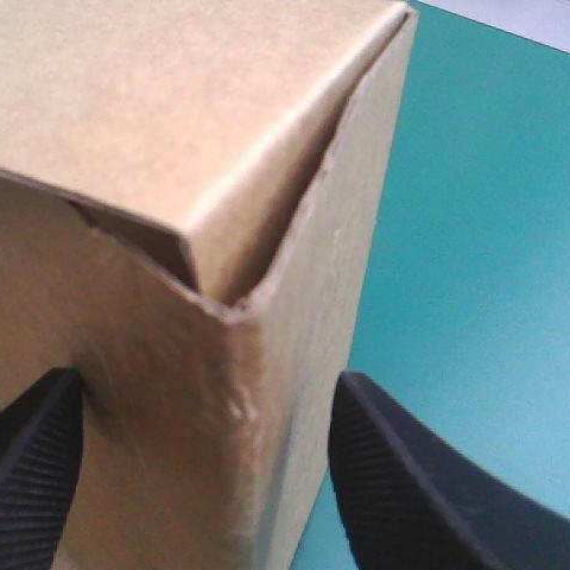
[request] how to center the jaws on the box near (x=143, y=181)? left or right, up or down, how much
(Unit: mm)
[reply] 9 left / 54 up
